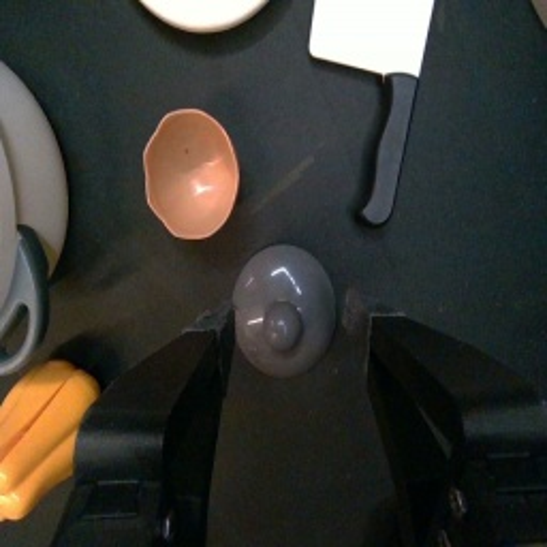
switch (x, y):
Switch not visible.
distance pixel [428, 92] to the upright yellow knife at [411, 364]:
No upright yellow knife in this image.
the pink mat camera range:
No pink mat in view.
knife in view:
True.
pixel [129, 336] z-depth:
187 millimeters.
